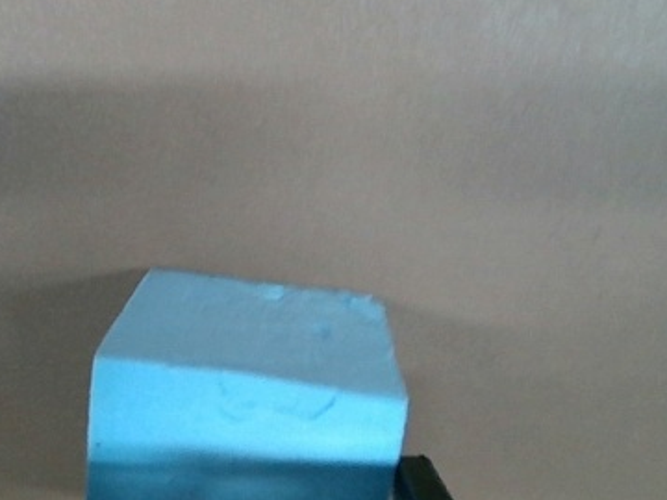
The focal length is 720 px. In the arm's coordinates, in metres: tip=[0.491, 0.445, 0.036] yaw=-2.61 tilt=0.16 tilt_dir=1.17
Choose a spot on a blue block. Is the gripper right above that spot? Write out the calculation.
Blue block: pixel (243, 476)
Spot straight below the gripper: (181, 471)
Gap right in the image ≈ 0.017 m
Gap up in the image ≈ 0.015 m
Image right, in the arm's axes = (cos(yaw), sin(yaw)) = (cos(-2.61), sin(-2.61)) = (-0.862, -0.507)
Image up, in the arm's axes = (-sin(yaw), cos(yaw)) = (0.507, -0.862)
Move = gap right * image right + gap up * image up = 0.017 * (-0.862, -0.507) + 0.015 * (0.507, -0.862) = (-0.007, -0.022) m
Target = tip + move = (0.491, 0.445) + (-0.007, -0.022) = (0.484, 0.423) m
Length of the move = sqrt((-0.007)^2 + (-0.022)^2) = 0.023 m
Lined up (within 0.02 m)? 0.023 >= 0.02, so no
